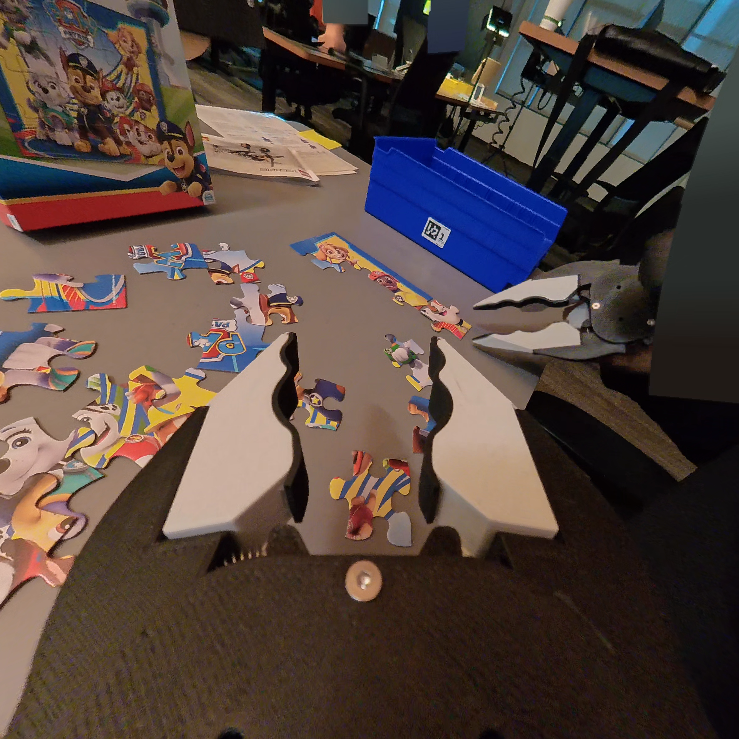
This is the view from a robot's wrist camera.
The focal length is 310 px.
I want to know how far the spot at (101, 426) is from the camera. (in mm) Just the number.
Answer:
187
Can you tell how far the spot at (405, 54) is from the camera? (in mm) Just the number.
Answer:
2774
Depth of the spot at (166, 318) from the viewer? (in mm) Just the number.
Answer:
255
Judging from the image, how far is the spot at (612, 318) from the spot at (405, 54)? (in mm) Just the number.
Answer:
3736
